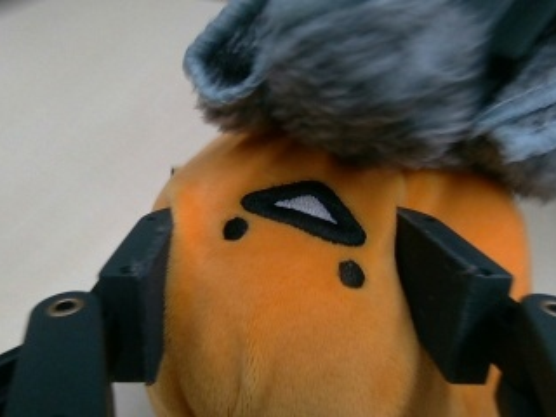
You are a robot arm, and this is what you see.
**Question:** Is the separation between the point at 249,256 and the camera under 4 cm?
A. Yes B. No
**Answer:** B. No

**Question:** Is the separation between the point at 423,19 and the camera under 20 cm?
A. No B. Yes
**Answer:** B. Yes

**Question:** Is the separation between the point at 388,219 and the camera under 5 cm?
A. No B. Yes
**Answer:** A. No

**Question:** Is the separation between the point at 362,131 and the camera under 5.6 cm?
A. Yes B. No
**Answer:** B. No

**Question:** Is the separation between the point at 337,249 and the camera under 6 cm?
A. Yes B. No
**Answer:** B. No

